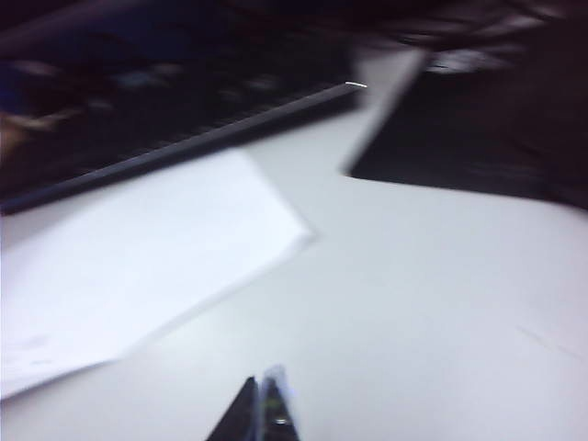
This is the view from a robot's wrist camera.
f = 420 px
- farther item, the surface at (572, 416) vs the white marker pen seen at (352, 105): Not in view
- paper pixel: (129, 265)
